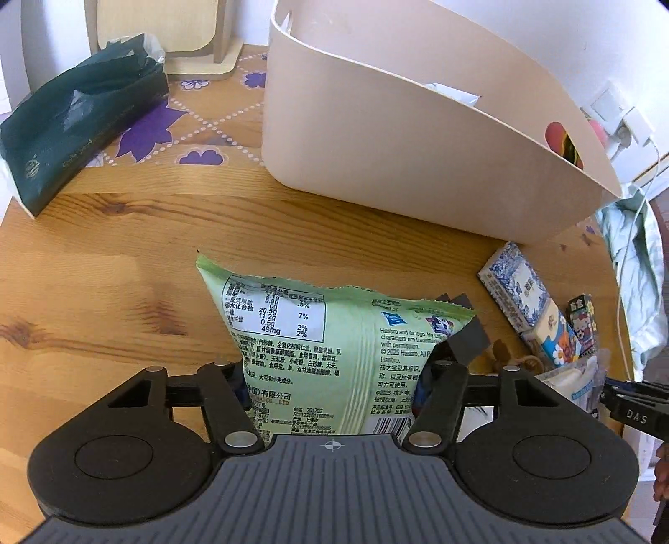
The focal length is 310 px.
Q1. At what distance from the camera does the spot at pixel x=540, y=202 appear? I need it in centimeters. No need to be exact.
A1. 19 cm

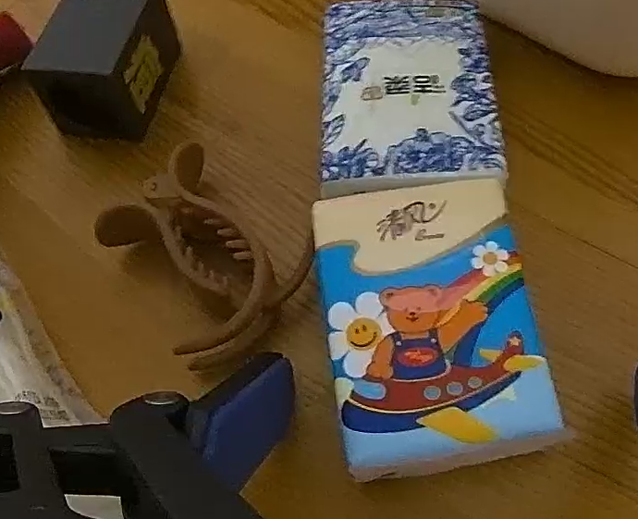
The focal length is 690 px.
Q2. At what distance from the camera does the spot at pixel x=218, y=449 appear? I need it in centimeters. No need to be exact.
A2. 10 cm

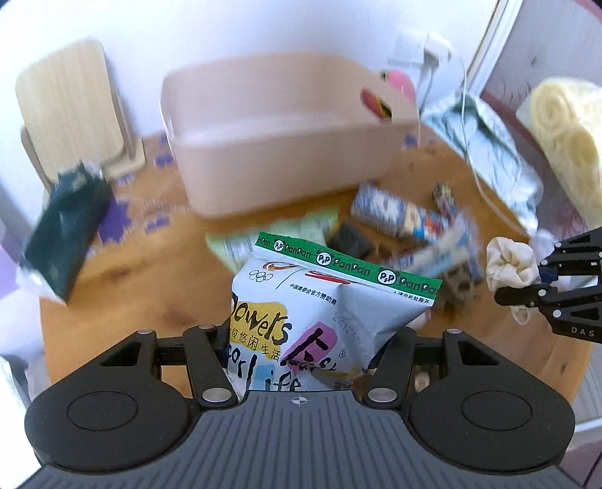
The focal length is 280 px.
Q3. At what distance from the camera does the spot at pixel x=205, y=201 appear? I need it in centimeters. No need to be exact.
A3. 28 cm

